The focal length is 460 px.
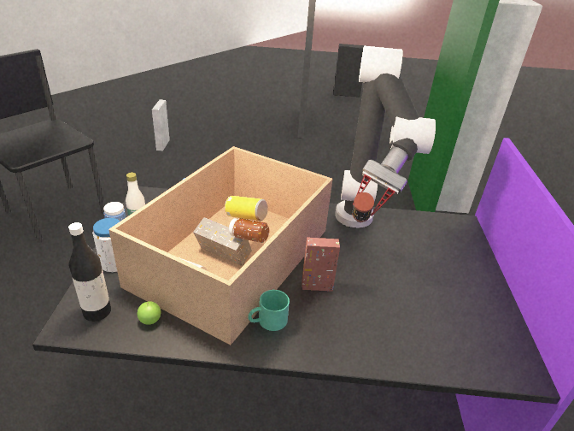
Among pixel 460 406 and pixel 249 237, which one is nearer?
pixel 249 237

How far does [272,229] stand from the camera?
5.397 ft

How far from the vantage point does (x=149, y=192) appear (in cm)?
179.3

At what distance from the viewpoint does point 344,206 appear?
5.614 feet

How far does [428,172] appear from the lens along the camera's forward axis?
270.3cm

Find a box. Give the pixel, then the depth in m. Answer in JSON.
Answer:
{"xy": [320, 263], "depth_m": 1.350}

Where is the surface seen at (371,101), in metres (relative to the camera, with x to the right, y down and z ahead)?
(0.268, -0.364, 1.472)

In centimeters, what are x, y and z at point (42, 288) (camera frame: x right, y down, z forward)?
(-116.6, 34.8, 216.2)

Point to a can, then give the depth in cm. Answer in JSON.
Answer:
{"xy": [246, 208], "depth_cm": 136.5}

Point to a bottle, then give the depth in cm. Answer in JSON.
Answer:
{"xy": [88, 277], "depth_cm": 117.0}

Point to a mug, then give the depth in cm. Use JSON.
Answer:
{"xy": [272, 317], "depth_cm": 124.4}

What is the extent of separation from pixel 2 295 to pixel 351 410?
5.428ft

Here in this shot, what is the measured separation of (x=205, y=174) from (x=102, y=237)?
0.397 metres

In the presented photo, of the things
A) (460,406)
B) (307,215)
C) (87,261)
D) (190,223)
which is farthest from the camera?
(460,406)

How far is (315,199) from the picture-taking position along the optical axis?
1451 mm

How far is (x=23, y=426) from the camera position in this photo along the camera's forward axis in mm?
1621

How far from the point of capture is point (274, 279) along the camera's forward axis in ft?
4.459

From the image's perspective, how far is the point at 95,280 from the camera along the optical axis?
118.7 centimetres

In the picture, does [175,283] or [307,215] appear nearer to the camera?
[175,283]

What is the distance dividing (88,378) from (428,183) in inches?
79.14

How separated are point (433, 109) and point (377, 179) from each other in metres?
1.525
